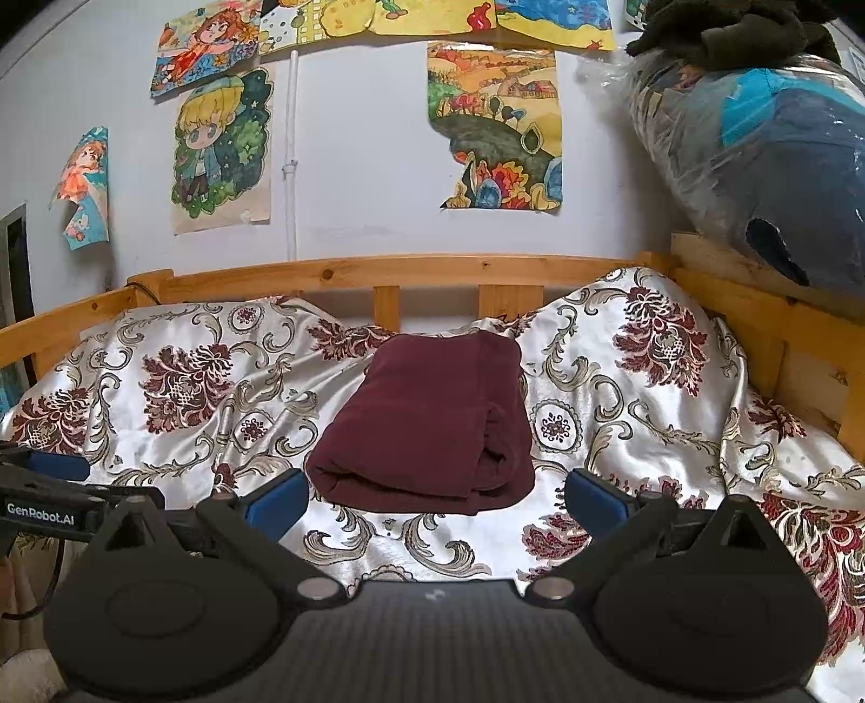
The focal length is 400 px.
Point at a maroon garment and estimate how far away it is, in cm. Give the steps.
Pixel: (433, 433)
Endpoints: (325, 429), (527, 420)
Size in the image = sqrt((527 - 325)^2 + (429 - 420)^2) = 202 px
True size: about 21.3 cm
Distance = focal length * true size / size in the image = 400 * 21.3 / 202 = 42.2 cm
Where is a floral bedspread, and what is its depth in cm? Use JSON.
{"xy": [193, 401], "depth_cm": 49.1}
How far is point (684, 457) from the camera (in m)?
0.345
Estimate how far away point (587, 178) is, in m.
0.686
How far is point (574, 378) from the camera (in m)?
0.496
